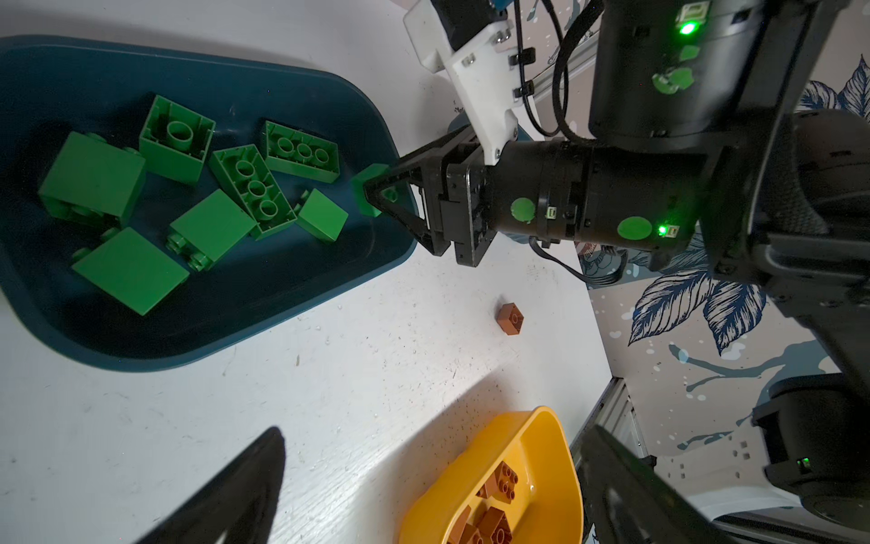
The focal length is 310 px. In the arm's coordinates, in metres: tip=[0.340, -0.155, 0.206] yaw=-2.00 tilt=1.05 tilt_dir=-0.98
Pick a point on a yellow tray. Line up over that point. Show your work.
Yellow tray: at (548, 471)
Going straight down, the gripper lands at: (253, 414)
Offset right in the picture ~ 0.360 m
Offset up in the picture ~ -0.080 m
Picture right, in the arm's axes = (cos(yaw), sin(yaw)) = (cos(-2.00), sin(-2.00)) = (-0.416, -0.909)
Picture up, in the arm's axes = (-sin(yaw), cos(yaw)) = (0.909, -0.416)
Move = offset right * picture right + offset up * picture up = 0.360 * (-0.416, -0.909) + (-0.080) * (0.909, -0.416) = (-0.222, -0.294) m
New position = tip + move = (0.340, -0.155) + (-0.222, -0.294) = (0.118, -0.449) m
Length of the move = sqrt((-0.222)**2 + (-0.294)**2) = 0.368 m
Lined up before the move (within 0.02 m)? 0.368 >= 0.02, so no
